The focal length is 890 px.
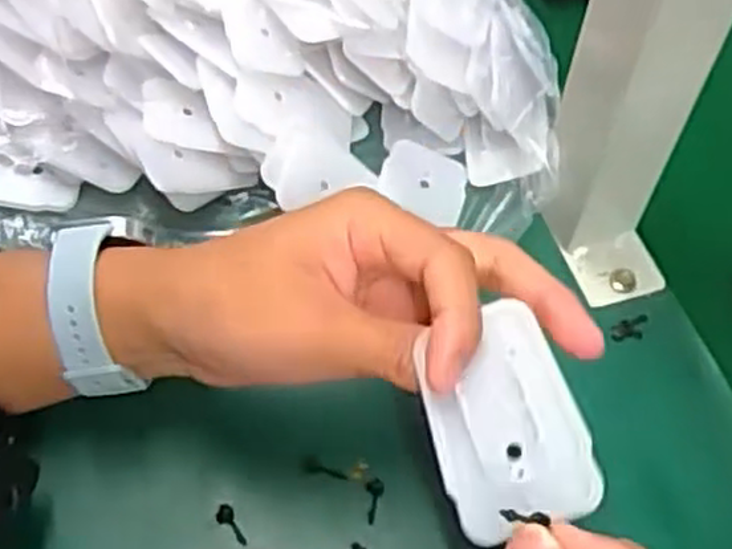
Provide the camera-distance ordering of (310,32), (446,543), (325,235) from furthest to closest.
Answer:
(310,32), (446,543), (325,235)

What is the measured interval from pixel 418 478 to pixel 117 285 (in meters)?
0.147

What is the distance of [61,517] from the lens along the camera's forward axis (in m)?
0.383

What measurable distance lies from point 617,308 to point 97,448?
0.242m

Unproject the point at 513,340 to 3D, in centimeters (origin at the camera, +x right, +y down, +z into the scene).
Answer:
(4.8, 2.0, 29.8)

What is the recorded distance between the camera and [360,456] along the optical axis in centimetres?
39.3

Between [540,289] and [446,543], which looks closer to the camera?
[540,289]

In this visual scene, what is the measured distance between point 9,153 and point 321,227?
212 mm

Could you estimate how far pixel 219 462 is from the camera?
0.393 m

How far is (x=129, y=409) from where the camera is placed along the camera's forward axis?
0.402 metres

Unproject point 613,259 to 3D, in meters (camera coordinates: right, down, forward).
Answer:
(0.119, -0.009, 0.438)

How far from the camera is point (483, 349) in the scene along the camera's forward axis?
29.9 centimetres

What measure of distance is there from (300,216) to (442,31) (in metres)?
0.153

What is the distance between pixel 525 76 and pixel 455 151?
0.064 metres

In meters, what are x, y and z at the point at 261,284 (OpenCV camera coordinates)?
(-0.036, 0.003, 0.312)

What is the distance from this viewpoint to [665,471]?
39.5cm

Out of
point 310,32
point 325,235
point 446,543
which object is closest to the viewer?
point 325,235

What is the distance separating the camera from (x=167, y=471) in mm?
392

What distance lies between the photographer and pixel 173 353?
0.342 m

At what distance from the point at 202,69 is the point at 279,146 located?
58 mm

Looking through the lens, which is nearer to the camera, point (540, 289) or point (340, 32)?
point (540, 289)

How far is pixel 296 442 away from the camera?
397mm

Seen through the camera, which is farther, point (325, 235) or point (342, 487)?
point (342, 487)
